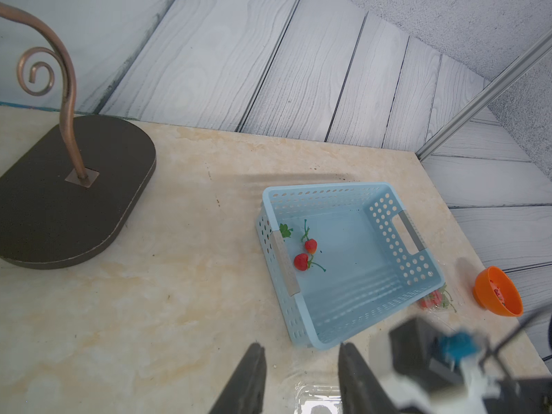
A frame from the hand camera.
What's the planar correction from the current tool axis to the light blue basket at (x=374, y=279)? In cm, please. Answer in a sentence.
To center the light blue basket at (x=374, y=279) on the tool axis, the gripper moves 15.3 centimetres right and 21.0 centimetres down.
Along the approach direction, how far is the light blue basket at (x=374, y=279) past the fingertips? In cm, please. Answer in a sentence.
To be level with the light blue basket, the gripper must still advance 27.3 centimetres.
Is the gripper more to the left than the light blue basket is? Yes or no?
Yes
